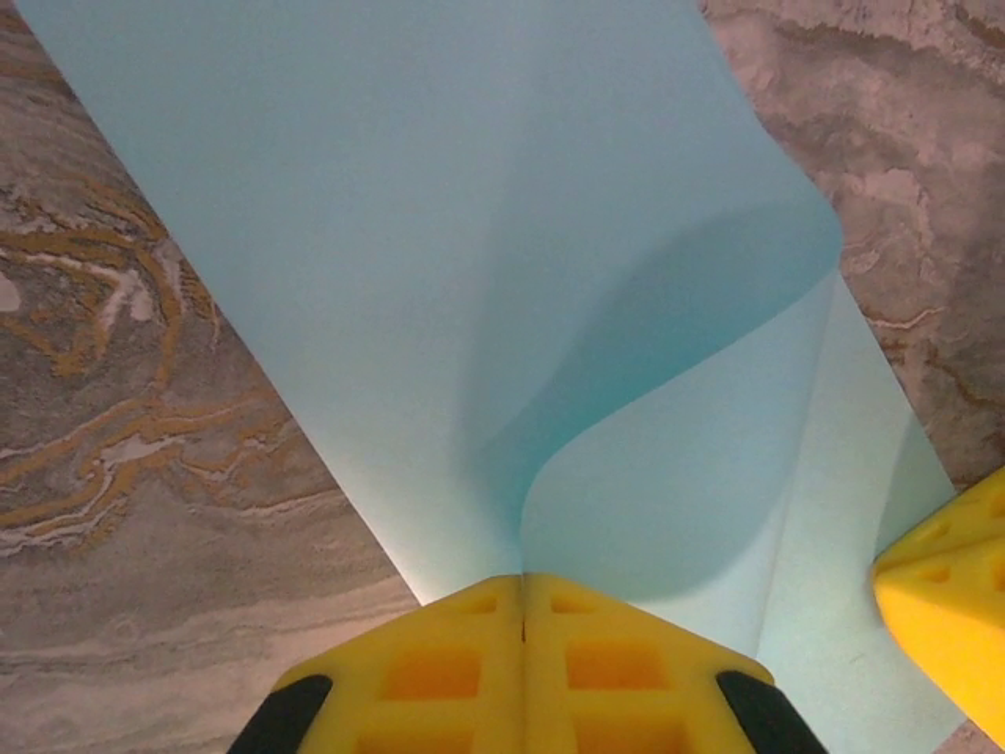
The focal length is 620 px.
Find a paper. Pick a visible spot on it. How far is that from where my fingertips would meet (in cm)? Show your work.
Where the fingertips would meet: at (518, 609), depth ≈ 9.3 cm
Paper: at (511, 244), depth ≈ 10.4 cm
Ahead = object depth − fingertip depth = 10.4 − 9.3 = 1.1 cm
Right of the fingertips ≈ -0.1 cm
Down from the fingertips ≈ -5.7 cm
Distance = √(ahead² + right² + down²) = √(1.1² + (-0.1)² + (-5.7)²) = 5.8 cm
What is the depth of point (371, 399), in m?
0.10
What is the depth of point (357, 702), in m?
0.06
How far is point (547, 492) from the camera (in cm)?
10.6
